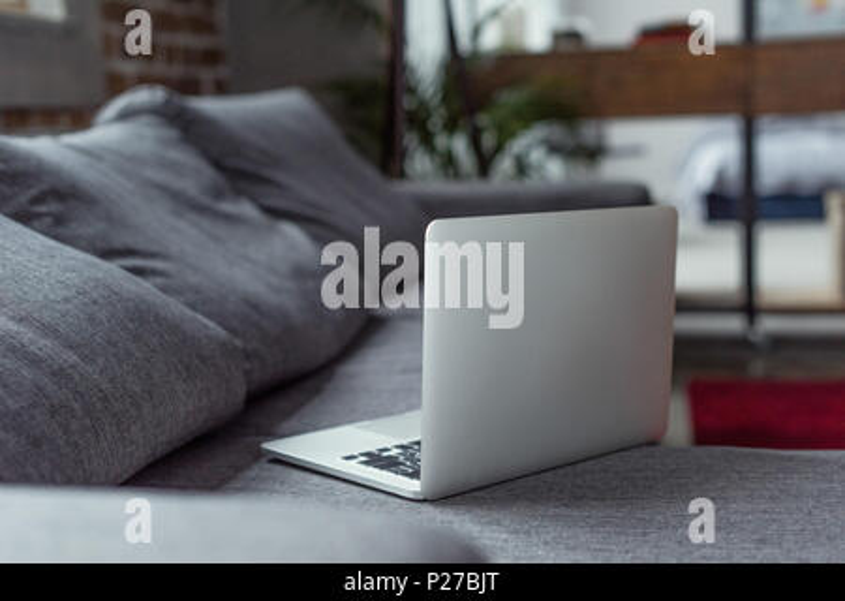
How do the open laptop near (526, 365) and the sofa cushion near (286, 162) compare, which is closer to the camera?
The open laptop.
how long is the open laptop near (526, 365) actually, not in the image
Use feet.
1.1 feet.
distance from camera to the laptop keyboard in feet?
5.3 feet.
